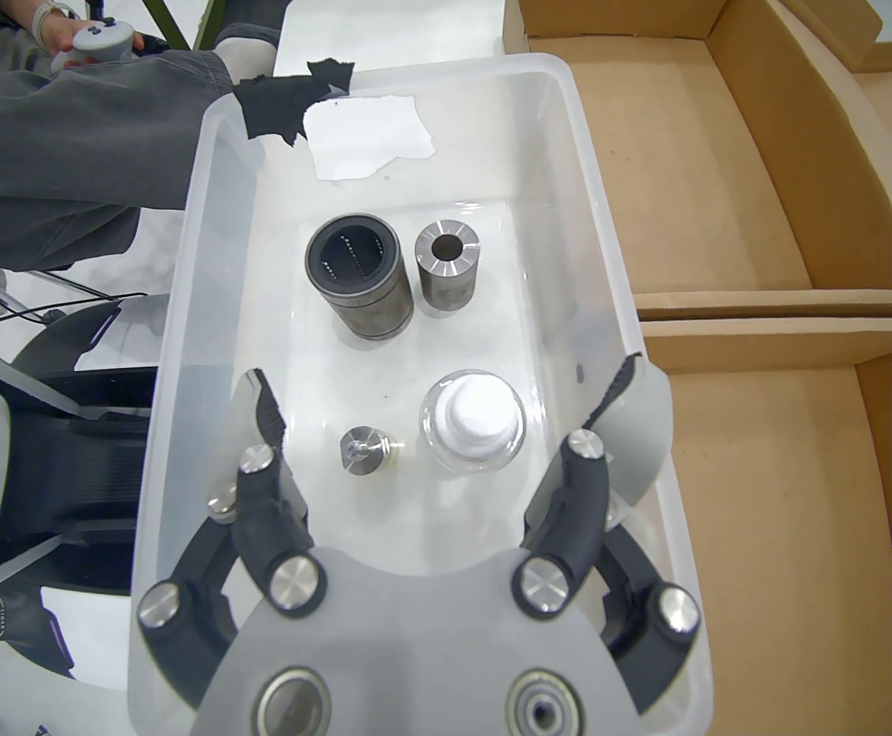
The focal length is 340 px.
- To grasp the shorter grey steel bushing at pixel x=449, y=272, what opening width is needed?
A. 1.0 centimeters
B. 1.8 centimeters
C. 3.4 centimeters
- C
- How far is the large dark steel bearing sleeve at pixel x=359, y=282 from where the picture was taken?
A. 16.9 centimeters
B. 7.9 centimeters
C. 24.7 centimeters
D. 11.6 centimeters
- A
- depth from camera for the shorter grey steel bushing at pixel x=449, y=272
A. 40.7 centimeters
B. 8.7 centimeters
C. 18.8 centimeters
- C
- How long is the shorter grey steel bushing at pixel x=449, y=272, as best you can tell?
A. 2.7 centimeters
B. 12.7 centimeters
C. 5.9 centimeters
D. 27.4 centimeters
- C
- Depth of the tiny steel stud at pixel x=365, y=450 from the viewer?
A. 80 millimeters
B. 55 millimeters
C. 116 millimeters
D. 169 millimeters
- D
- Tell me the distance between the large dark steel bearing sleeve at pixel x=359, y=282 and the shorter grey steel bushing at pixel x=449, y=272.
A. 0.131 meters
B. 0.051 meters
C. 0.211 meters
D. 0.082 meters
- B
